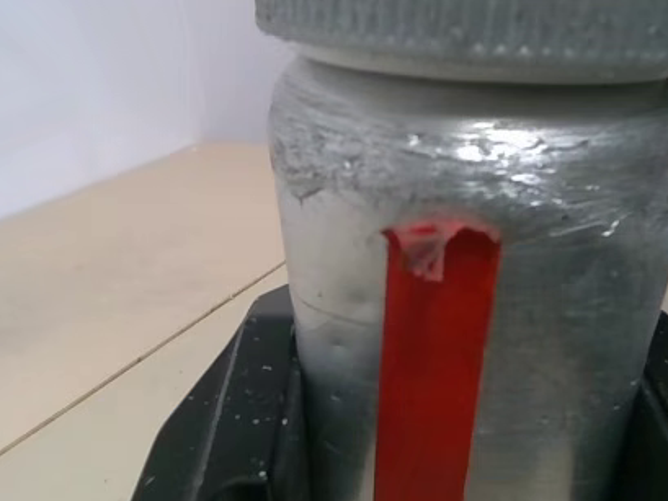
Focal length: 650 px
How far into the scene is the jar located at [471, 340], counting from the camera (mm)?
approximately 57 mm
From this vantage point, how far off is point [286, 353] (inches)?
approximately 2.8 in
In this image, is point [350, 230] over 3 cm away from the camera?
yes
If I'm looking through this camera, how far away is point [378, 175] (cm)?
approximately 5.6 cm
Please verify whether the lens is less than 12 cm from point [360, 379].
yes
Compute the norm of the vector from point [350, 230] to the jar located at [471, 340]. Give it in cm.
approximately 1.5 cm
